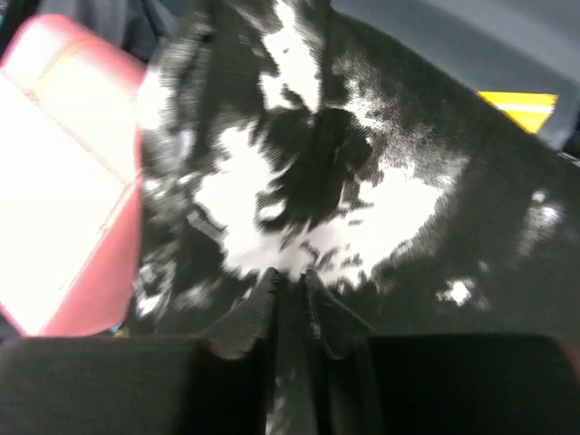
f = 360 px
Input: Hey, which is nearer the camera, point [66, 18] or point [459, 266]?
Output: Point [459, 266].
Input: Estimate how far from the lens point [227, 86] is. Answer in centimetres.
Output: Approx. 12.9 cm.
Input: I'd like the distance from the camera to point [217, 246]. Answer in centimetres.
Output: Approx. 15.6 cm.
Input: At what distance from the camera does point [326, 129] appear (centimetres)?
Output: Approx. 14.2 cm.
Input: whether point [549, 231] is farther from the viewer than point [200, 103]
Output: Yes.
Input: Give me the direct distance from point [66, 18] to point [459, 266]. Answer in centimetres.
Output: Approx. 28.8 cm.
